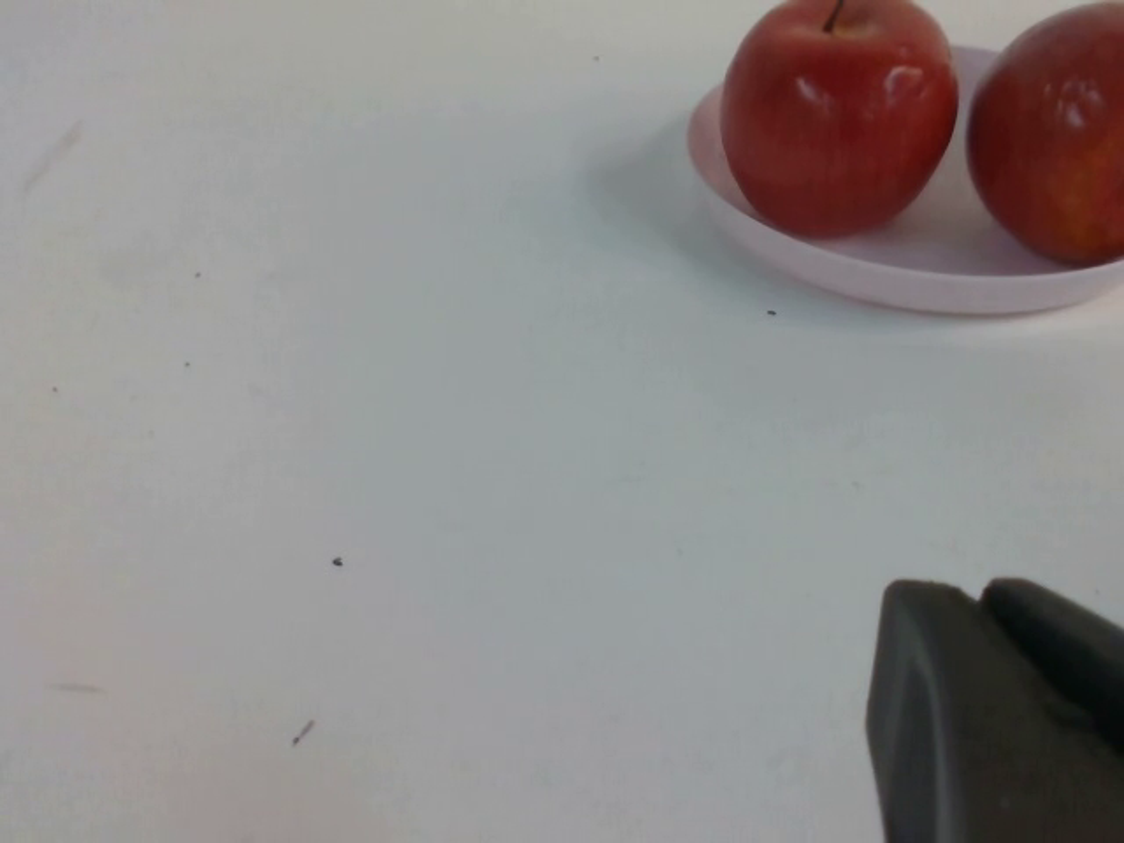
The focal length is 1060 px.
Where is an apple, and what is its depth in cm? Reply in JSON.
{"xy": [840, 100], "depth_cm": 33.9}
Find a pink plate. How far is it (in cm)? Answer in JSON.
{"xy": [942, 259], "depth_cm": 37.7}
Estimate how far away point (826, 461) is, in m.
0.306
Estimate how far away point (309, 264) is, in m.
0.398
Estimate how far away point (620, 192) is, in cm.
42.8
